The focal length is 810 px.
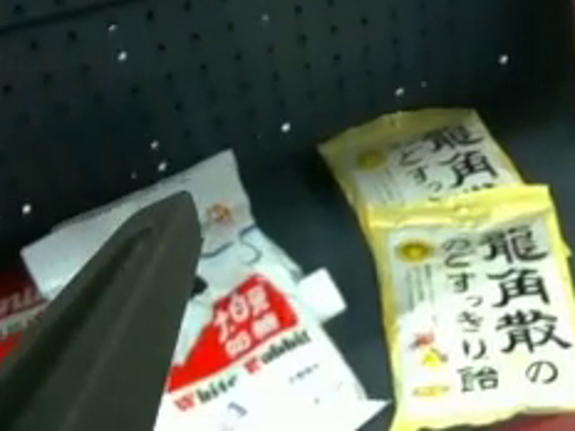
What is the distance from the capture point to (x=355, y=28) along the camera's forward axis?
0.614m

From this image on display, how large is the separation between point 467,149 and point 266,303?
21.3 centimetres

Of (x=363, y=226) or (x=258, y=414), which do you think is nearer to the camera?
(x=258, y=414)

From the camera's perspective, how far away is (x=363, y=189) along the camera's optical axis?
61.0 centimetres

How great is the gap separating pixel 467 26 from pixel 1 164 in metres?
0.351

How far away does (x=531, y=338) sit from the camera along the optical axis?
1.586 feet

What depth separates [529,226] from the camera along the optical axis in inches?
21.75

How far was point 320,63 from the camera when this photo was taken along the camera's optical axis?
62.5cm

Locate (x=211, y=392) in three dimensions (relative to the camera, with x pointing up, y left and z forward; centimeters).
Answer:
(-10.2, 4.1, 48.2)

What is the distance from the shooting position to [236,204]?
57.0 centimetres

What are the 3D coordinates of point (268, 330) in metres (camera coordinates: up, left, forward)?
(-0.070, 0.009, 0.499)

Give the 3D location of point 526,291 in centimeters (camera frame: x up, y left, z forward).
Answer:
(-4.9, -15.5, 51.0)

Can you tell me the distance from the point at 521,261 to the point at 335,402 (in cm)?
15.8

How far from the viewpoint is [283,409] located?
47.6 cm

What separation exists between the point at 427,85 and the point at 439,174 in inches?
3.71

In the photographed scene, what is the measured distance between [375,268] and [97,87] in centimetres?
22.1

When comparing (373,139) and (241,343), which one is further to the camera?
(373,139)

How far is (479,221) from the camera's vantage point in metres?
0.565

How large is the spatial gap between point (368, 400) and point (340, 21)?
279 millimetres

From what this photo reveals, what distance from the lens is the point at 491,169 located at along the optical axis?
601 mm

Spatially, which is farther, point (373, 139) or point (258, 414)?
point (373, 139)
